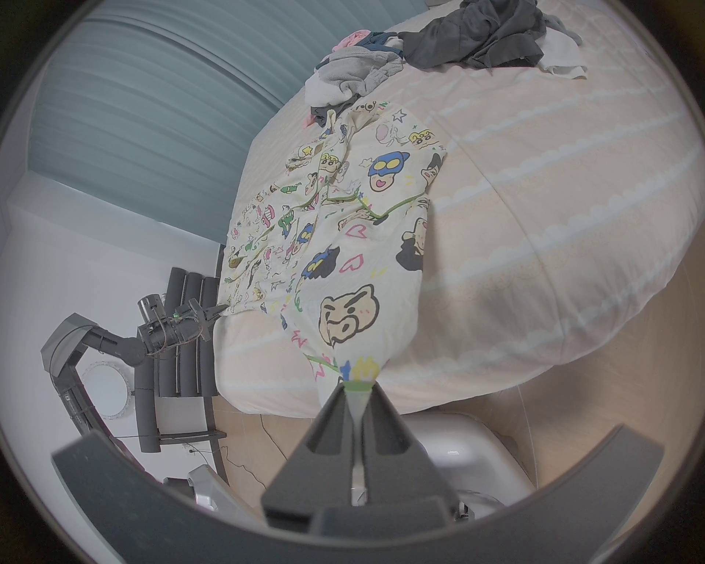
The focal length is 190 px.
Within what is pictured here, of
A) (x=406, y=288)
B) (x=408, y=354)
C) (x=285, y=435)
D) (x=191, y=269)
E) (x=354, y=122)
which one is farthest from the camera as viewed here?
(x=191, y=269)

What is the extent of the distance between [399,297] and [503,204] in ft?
0.491

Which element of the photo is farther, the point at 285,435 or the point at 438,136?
the point at 285,435

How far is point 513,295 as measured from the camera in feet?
0.418

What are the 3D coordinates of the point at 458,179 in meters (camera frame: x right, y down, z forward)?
(0.115, -0.111, 0.174)

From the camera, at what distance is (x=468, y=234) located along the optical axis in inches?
6.27

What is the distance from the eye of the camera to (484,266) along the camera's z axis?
0.477 ft

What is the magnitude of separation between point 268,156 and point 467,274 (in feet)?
2.512

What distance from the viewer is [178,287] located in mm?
1445

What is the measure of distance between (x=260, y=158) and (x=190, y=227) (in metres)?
1.699

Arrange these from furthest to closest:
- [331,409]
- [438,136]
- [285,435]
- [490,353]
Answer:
[285,435], [438,136], [490,353], [331,409]

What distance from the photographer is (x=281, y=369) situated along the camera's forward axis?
0.851 feet

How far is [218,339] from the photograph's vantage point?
0.448 m

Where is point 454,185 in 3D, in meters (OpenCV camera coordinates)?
(0.109, -0.104, 0.176)

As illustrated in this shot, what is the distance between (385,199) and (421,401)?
0.699 feet

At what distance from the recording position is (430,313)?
16.5 centimetres

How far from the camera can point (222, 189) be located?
150.1 centimetres

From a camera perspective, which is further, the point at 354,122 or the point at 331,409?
the point at 354,122

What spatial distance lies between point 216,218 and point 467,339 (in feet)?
7.764

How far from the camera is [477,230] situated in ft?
0.506

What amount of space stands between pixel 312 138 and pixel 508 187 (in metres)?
0.465

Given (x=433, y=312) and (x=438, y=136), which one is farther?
(x=438, y=136)

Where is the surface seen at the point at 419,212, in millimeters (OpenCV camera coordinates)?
(58, -61, 154)
